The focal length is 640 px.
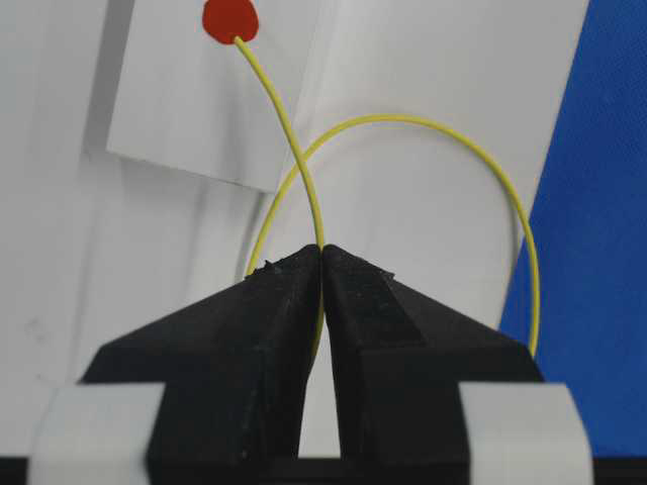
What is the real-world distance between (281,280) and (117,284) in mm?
126

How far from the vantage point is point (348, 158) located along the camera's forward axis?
230mm

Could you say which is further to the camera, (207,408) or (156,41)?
(156,41)

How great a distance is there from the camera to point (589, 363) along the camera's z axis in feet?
0.822

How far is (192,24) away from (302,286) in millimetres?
107

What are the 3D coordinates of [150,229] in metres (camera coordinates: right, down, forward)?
(-0.057, -0.003, 0.226)

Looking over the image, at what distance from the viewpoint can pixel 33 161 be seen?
0.220 meters

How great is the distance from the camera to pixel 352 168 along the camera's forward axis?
231mm

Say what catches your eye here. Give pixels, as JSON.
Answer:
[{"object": "solder", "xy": [290, 132]}]

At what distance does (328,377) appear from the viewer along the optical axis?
0.241 metres

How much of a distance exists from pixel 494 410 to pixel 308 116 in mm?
173

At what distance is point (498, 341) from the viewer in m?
0.079

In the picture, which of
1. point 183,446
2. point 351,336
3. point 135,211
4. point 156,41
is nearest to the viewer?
point 183,446

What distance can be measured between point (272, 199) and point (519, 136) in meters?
0.093

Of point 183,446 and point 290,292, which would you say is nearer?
point 183,446

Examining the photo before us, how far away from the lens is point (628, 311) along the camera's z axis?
0.812 feet

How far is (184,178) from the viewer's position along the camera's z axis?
224 millimetres

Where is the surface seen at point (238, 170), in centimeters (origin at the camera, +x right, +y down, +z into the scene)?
(-2.3, -2.2, 20.3)
